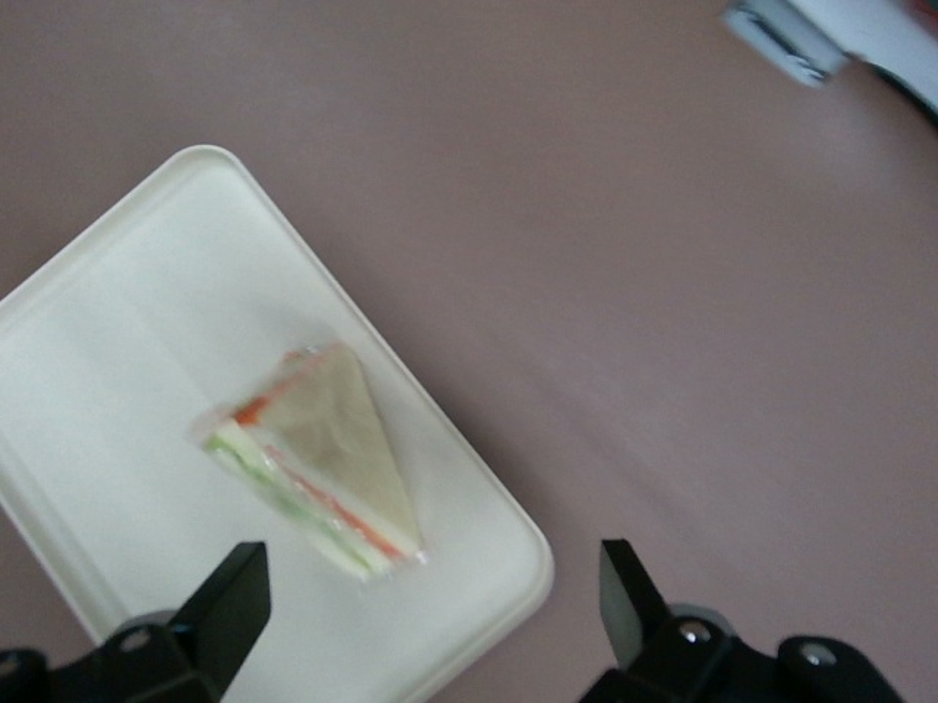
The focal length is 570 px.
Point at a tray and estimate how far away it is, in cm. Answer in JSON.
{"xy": [134, 352], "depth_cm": 38.4}
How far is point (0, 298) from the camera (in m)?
0.398
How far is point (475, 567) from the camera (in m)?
0.354
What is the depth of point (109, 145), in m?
0.401
